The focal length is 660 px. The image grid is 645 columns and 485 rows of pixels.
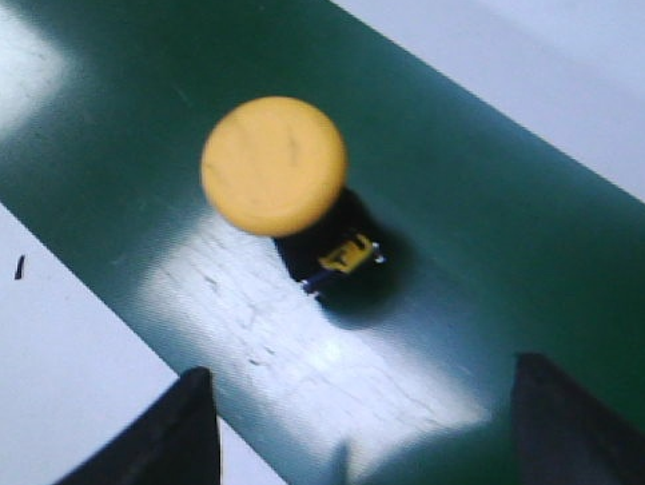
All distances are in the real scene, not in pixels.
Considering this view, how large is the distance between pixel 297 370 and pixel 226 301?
0.036 meters

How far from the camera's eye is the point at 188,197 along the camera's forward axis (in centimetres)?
25.3

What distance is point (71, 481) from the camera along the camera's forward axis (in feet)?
0.268

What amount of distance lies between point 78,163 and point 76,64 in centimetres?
4.6

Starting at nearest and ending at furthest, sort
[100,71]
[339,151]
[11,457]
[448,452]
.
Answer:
[339,151], [448,452], [100,71], [11,457]

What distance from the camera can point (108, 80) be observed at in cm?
27.7

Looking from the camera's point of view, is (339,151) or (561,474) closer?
(561,474)

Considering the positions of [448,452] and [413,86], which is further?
[413,86]

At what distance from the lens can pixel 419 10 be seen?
13.22 inches

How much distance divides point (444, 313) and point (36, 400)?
205 millimetres

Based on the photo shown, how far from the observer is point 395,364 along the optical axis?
22.0 cm

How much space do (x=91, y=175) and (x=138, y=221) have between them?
29mm

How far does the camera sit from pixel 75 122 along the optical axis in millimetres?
274

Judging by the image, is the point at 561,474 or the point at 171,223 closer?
the point at 561,474

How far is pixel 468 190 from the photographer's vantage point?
0.232 metres

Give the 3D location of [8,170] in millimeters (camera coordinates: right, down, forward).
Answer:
(-126, -29, 273)

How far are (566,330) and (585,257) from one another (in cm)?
2.6

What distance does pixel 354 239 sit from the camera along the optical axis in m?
0.196

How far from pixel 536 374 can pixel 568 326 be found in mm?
121

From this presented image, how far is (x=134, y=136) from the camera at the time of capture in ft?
0.872

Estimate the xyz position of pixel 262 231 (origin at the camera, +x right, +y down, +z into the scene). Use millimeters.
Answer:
(-12, -2, 131)

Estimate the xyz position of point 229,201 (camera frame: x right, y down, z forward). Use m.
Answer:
(-0.018, -0.008, 0.129)

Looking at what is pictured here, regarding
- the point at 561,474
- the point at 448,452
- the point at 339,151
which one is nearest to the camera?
the point at 561,474
